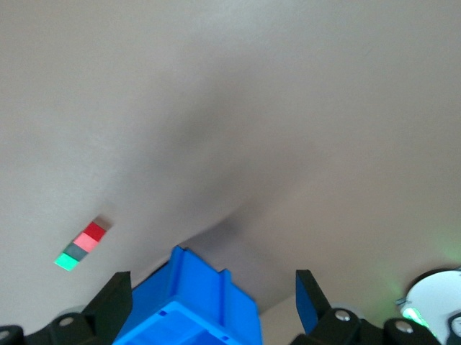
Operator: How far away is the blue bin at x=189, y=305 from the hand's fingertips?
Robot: about 33.0 cm
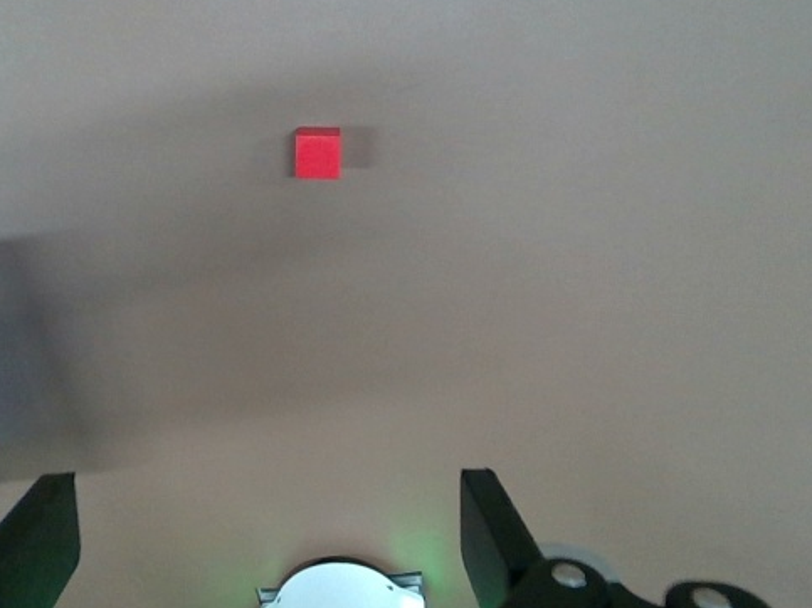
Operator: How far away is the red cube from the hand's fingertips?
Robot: about 37.7 cm
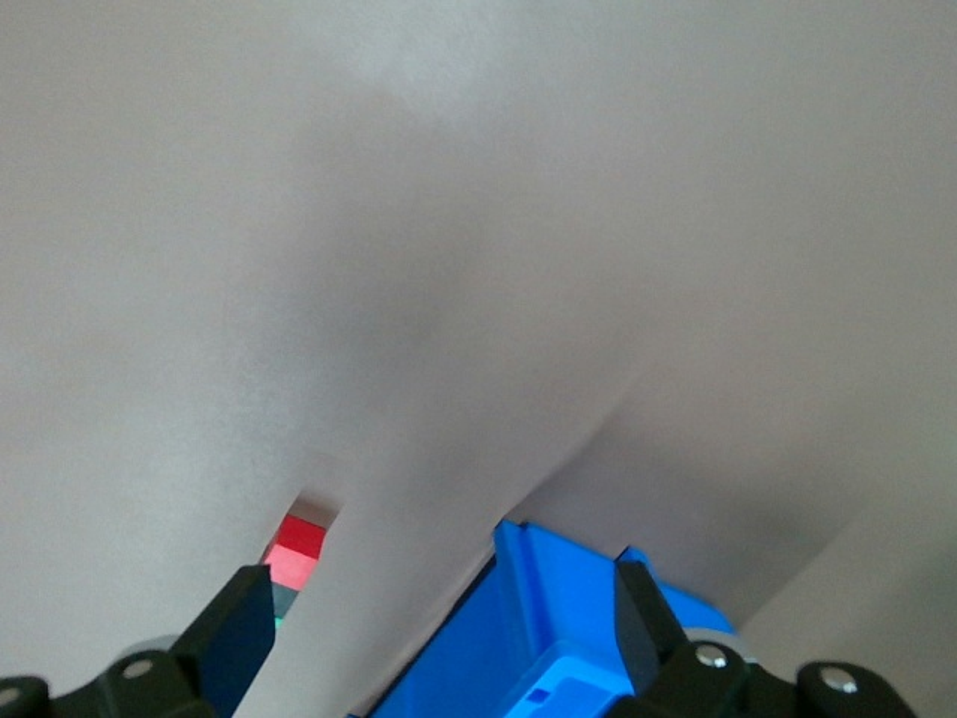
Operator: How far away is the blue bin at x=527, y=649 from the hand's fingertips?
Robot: about 23.9 cm
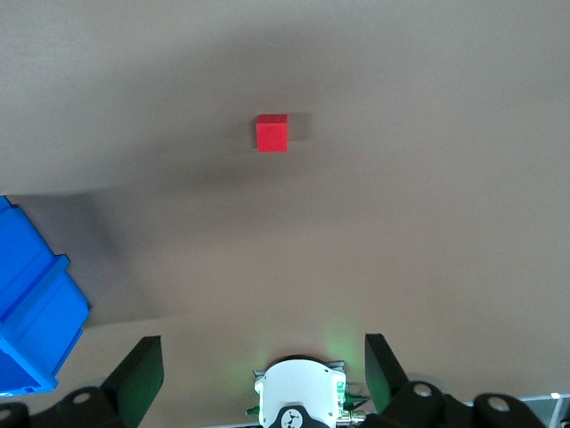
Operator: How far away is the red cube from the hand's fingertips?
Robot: about 28.1 cm
